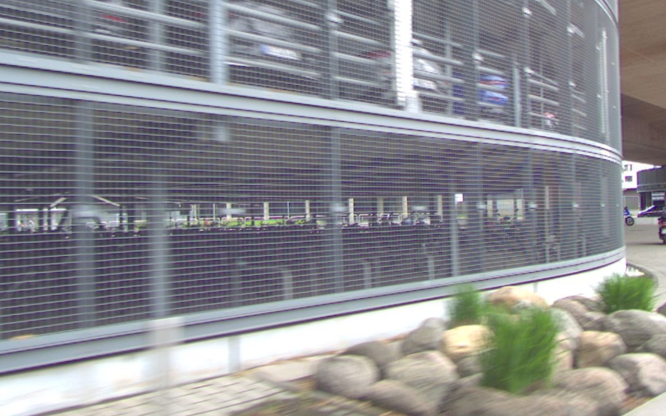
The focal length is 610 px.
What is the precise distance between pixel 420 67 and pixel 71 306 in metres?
6.71

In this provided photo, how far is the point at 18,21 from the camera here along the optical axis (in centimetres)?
414

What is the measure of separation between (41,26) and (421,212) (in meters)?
4.24

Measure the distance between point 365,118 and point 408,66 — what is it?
105cm

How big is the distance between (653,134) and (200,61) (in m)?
69.9

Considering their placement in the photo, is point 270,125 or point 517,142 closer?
point 270,125

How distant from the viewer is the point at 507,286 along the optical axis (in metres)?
7.54

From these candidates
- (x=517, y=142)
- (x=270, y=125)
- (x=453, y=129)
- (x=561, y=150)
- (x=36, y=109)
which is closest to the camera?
(x=36, y=109)

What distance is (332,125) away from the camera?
5926 mm

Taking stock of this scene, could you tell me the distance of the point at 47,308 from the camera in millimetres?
9777

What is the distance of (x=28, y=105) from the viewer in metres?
4.37

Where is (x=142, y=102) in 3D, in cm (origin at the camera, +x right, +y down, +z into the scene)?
(-143, -76, 451)

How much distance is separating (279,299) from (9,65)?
7266 millimetres

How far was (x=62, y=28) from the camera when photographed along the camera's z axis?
436 cm

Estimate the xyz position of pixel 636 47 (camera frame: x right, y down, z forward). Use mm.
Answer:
(12354, -6344, 25911)

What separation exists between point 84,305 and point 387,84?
21.0ft

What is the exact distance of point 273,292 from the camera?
11217 mm

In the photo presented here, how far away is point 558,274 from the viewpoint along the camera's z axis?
29.8 ft

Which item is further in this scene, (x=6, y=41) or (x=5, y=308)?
(x=5, y=308)

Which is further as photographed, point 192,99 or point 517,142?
point 517,142

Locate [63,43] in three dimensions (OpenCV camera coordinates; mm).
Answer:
(-2262, -1326, 4951)

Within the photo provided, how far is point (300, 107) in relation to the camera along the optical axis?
5615 millimetres

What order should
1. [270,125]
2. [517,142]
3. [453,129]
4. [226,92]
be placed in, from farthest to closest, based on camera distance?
[517,142]
[453,129]
[270,125]
[226,92]
